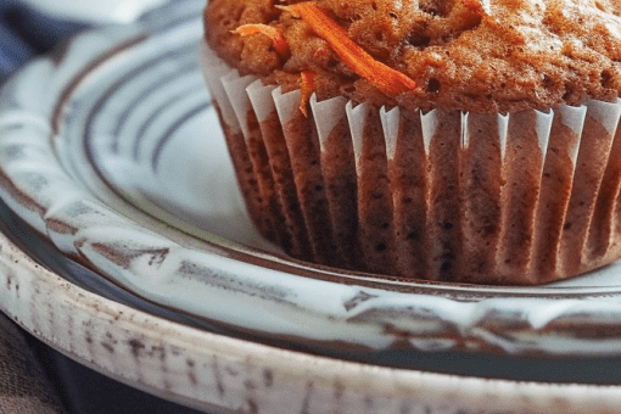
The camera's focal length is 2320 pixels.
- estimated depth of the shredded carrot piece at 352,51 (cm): 32.4
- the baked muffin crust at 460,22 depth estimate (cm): 32.5
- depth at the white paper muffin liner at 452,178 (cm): 32.8
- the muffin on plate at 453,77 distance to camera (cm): 32.0
